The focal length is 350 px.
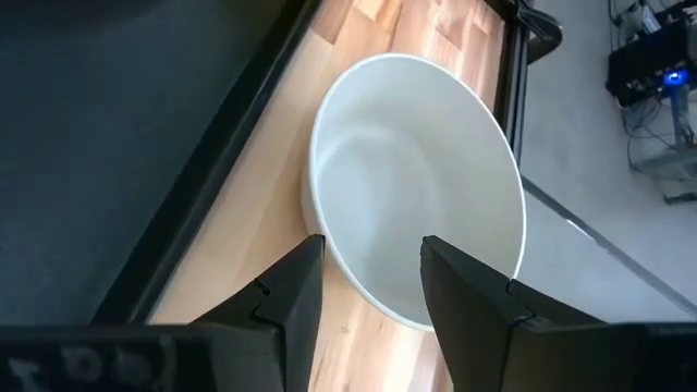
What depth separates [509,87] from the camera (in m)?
0.401

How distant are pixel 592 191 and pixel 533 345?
2.845m

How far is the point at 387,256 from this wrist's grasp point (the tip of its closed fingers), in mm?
159

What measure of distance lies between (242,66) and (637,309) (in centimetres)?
304.2

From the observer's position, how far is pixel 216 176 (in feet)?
0.623

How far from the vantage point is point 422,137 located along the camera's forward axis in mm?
286

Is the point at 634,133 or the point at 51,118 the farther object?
the point at 634,133

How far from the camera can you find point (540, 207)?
2.047m

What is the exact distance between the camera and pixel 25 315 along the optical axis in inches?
6.00

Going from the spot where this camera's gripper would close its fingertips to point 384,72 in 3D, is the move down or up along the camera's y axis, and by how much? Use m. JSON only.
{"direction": "up", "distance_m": 0.098}

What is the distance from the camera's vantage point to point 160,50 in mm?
211

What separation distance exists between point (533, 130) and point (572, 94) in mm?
731

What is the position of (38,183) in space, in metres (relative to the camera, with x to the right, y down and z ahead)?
(-0.145, -0.006, 0.165)

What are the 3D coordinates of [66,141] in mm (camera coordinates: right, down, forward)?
(-140, -28, 175)

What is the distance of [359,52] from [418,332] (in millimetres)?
231

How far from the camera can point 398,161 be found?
29.4cm

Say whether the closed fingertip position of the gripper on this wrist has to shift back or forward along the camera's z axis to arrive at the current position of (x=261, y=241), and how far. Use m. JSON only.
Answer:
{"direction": "forward", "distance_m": 0.109}

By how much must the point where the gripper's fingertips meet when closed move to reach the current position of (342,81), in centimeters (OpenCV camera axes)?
(-1.3, -8.2, 8.5)

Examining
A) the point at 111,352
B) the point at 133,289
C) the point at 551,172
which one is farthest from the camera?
the point at 551,172

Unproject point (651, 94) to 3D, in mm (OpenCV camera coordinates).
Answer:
(2363, -789, 2715)

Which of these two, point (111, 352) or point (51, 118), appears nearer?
point (111, 352)

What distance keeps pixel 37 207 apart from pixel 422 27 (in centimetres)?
34.2

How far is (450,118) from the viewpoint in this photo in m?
0.273

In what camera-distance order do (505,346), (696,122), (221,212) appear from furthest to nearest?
(696,122), (221,212), (505,346)

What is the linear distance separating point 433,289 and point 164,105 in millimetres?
187

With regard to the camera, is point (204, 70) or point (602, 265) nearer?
point (204, 70)

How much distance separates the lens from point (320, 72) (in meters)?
0.274
